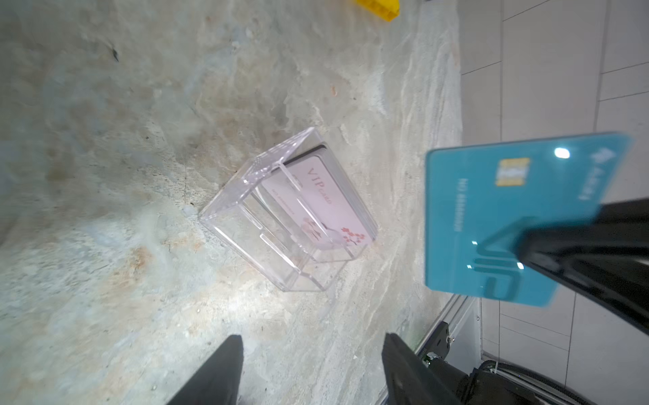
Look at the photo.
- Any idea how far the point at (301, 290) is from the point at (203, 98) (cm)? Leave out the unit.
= 18.0
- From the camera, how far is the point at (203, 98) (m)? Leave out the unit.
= 0.163
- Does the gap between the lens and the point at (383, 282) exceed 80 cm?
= no
